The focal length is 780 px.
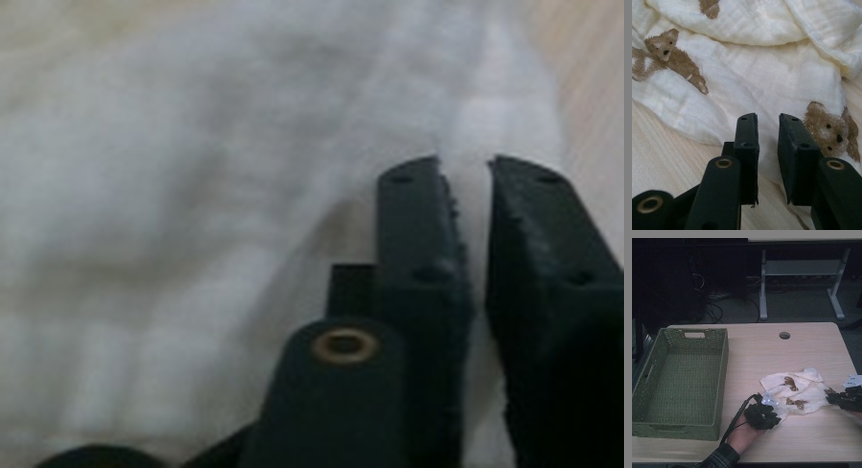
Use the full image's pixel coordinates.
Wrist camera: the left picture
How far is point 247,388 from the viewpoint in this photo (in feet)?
0.300

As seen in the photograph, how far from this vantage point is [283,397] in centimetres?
6.5

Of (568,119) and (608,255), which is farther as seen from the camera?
(568,119)

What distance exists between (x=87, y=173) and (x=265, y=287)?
0.025 metres

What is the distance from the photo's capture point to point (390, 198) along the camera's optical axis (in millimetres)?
89

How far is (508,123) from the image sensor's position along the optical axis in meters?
0.102

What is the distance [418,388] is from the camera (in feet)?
0.247

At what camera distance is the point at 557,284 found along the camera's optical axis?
0.234ft

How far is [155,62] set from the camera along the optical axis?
3.94 inches

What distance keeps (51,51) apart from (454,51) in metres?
0.052

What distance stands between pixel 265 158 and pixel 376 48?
0.021m

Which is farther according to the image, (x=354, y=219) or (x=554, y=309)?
(x=354, y=219)

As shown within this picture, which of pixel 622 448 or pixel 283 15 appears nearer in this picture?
pixel 622 448

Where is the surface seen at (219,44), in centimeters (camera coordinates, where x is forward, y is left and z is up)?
(10.1, 1.2, 2.5)

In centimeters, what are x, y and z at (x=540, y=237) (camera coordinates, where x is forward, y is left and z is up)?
(7.9, -2.4, 0.0)

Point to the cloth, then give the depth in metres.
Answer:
(73,105), 0.098 metres

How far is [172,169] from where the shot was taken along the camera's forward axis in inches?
3.81
